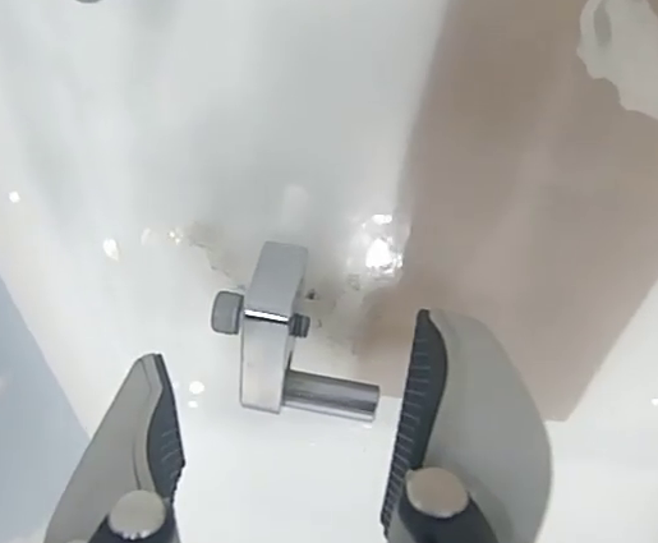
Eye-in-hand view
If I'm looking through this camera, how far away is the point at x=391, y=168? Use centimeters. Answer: Measured from the camera, the point at x=391, y=168 is 13.3 cm away.
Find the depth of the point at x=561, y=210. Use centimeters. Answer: From where the picture was taken, the point at x=561, y=210 is about 13.7 cm away.
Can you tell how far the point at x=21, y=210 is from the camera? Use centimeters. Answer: From where the picture was taken, the point at x=21, y=210 is about 14.2 cm away.
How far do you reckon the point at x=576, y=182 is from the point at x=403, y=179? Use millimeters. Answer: The distance of the point at x=576, y=182 from the point at x=403, y=179 is about 34 mm.
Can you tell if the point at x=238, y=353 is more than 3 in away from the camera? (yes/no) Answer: yes
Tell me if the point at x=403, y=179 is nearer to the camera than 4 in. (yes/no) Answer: no
